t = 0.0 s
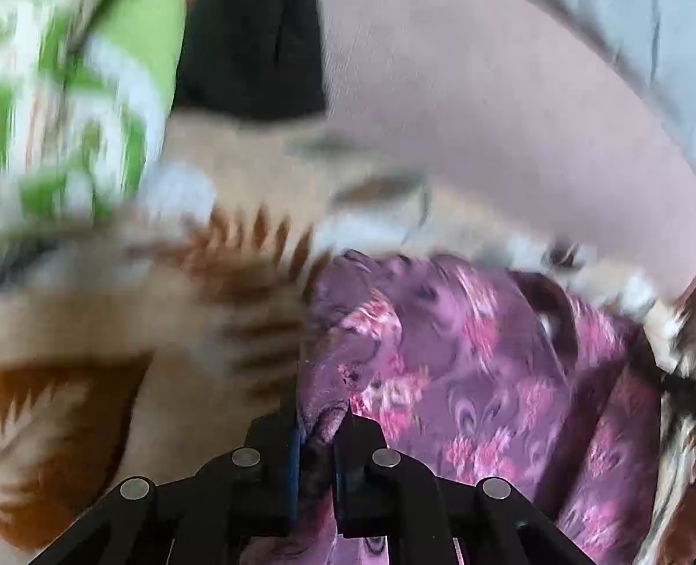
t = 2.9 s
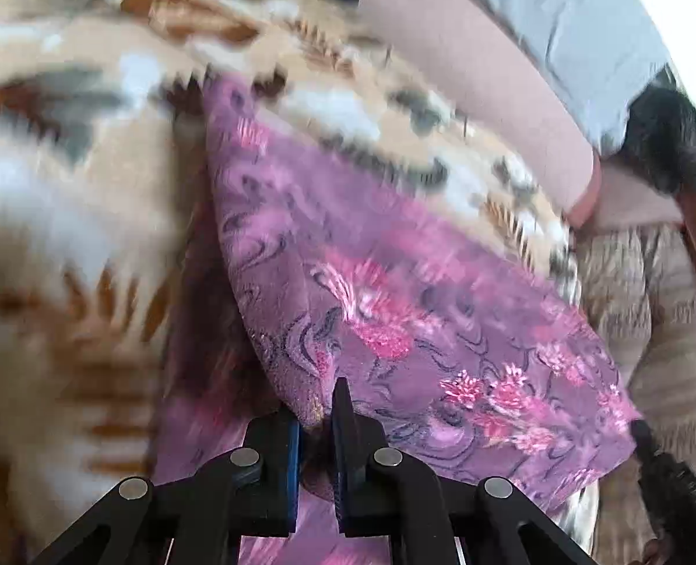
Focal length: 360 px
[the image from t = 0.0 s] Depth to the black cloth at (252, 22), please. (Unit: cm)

Roughly 17.4 cm.

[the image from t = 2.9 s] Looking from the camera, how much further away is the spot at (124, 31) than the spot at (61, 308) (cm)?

Looks like 8.4 cm.

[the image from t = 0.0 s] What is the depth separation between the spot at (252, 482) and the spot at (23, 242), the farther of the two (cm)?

7.8 cm behind.

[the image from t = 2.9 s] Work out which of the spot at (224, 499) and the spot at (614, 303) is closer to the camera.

It's the spot at (224, 499).

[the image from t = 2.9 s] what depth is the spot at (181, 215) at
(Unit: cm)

18.2 cm or so.

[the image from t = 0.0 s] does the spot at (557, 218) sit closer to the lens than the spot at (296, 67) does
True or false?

false

